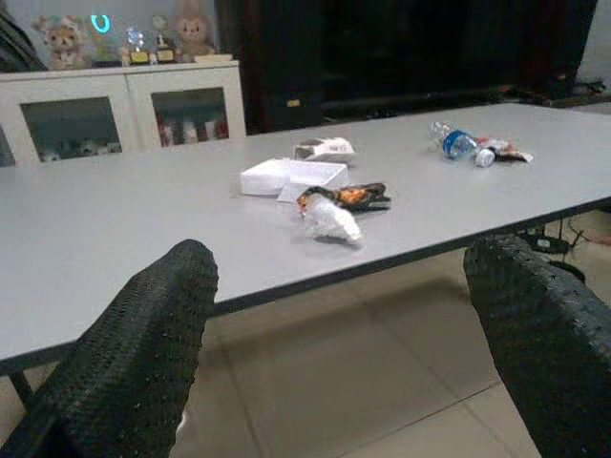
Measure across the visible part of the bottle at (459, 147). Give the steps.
Real span ~ 5.0 cm
Opposite edges: (455, 158), (466, 133)
Apparent span = sqrt((466 - 455)**2 + (158 - 133)**2) = 27 px
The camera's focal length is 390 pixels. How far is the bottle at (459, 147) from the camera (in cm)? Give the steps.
Distance from the camera = focal length * real span / apparent span = 390 * 5.0 / 27 = 72.2 cm
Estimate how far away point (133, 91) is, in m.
1.227
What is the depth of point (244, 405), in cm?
111.6
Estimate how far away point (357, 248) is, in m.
0.433
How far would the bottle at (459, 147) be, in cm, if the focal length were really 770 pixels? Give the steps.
Distance from the camera = focal length * real span / apparent span = 770 * 5.0 / 27 = 142.6 cm
